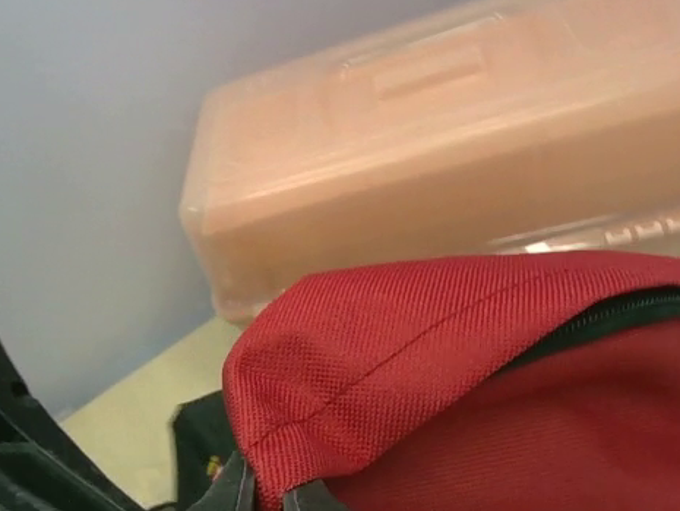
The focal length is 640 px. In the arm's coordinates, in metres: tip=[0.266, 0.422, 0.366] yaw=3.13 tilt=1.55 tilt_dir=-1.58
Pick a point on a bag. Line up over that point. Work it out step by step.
Bag: at (566, 385)
Where the gripper would land: (269, 455)
Error right in the image ≈ 0.074 m
Error up in the image ≈ 0.027 m
Image right, in the arm's axes = (cos(yaw), sin(yaw)) = (cos(3.13), sin(3.13)) = (-1.000, 0.012)
Image up, in the arm's axes = (-sin(yaw), cos(yaw)) = (-0.012, -1.000)
Move = error right × image right + error up × image up = 0.074 × (-1.000, 0.012) + 0.027 × (-0.012, -1.000) = (-0.074, -0.026) m
New position = tip + move = (0.266, 0.422) + (-0.074, -0.026) = (0.192, 0.396) m
Length of the move = √((-0.074)² + (-0.026)²) = 0.078 m
Lined up to begin with (within 0.02 m)? 0.078 ≥ 0.02, so no
